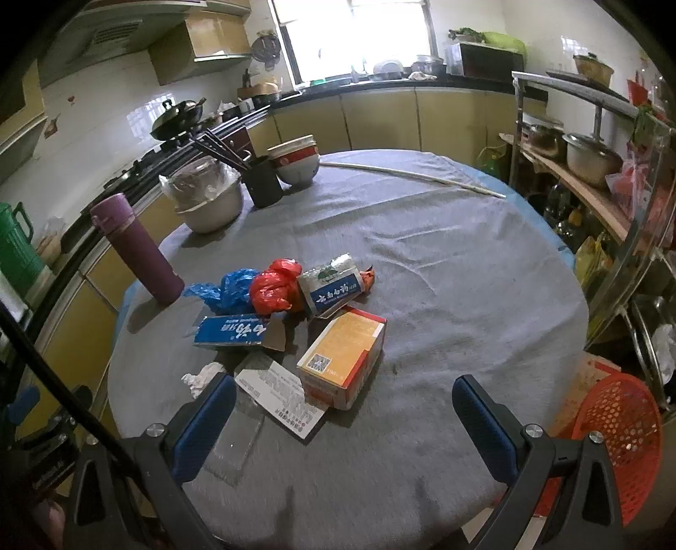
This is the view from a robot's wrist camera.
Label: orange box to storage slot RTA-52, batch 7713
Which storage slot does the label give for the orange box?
The label gives storage slot RTA-52.
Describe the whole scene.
A round table with a grey cloth stands in a kitchen, holding small boxes, plastic bags, bowls and a tall purple bottle. Yellowish cabinets and a dark counter run along the walls behind it, beneath a bright window. Metal shelves with pots are on the right, and two dark gripper fingers reach in from the bottom.
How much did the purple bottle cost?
The photo can't show what the purple bottle cost.
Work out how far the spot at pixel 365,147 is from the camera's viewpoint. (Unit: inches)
54 inches
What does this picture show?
It shows a kitchen with a cluttered, cloth-covered round table, seen from behind the two fingers of a gripper.
